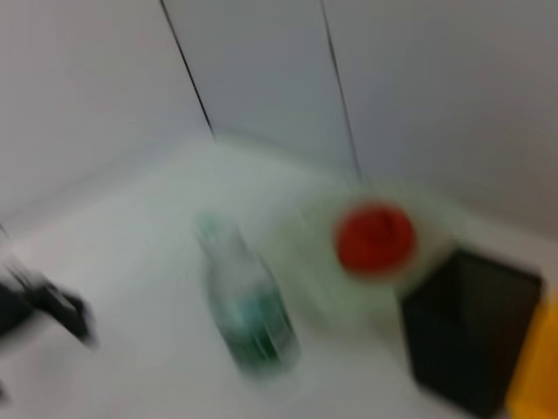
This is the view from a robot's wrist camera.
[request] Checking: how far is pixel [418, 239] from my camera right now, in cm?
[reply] About 55.4 cm.
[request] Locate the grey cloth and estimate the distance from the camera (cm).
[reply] Not in frame.
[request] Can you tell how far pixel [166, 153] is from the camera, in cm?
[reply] About 96.1 cm.
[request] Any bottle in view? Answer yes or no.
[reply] Yes.
